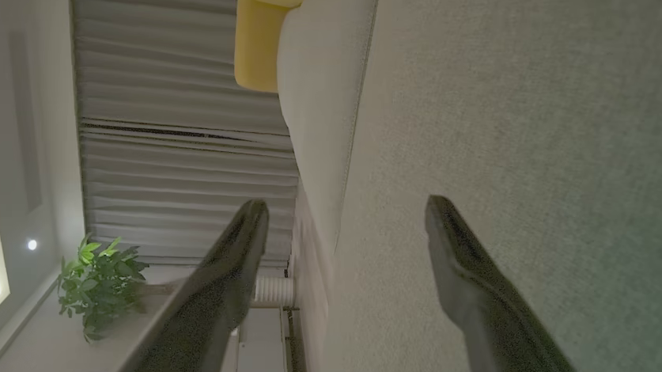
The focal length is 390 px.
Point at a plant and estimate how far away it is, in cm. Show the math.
Location: (100, 282)
Endpoints: (67, 316), (137, 251)
Size in the image = sqrt((137 - 67)^2 + (316 - 251)^2) = 96 px
Physical size ≈ 77.7 cm
Distance from the camera = focal length * physical size / size in the image = 390 * 77.7 / 96 = 315.7 cm
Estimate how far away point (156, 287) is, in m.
3.405
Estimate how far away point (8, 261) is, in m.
3.043
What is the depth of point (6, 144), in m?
2.932
